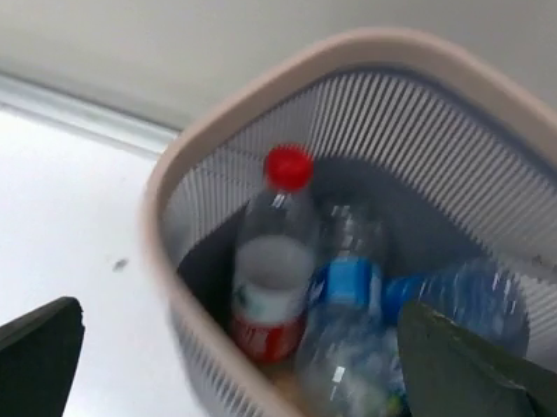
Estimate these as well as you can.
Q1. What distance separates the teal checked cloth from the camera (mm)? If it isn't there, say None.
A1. None

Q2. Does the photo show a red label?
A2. yes

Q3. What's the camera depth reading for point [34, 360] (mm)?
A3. roughly 115 millimeters

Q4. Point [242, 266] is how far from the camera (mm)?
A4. roughly 411 millimeters

